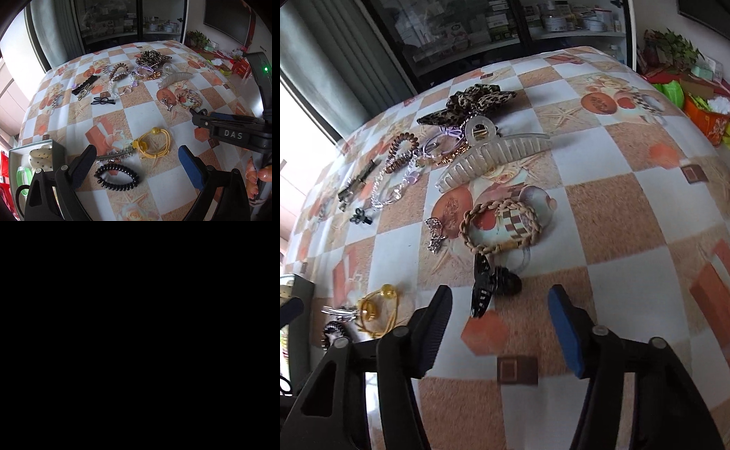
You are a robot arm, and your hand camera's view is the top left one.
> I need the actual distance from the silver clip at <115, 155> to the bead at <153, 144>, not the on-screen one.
Approx. 6.2 cm
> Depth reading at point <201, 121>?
Approx. 13.9 cm
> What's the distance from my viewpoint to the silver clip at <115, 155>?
Approx. 15.1 cm
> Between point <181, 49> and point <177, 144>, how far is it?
Approx. 41.3 cm
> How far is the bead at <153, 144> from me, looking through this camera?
Approx. 16.2 cm
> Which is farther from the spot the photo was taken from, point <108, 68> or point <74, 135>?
Point <108, 68>
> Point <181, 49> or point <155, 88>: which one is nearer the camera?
Point <155, 88>
